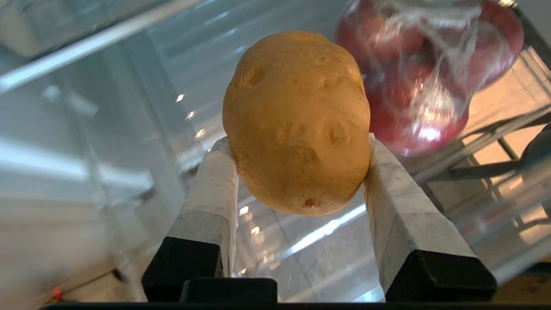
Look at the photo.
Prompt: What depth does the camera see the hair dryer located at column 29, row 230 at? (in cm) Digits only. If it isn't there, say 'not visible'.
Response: not visible

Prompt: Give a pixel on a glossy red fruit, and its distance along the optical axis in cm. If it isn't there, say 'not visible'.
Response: column 422, row 85, 21.0 cm

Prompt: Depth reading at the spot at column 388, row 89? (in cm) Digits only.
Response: 21.5

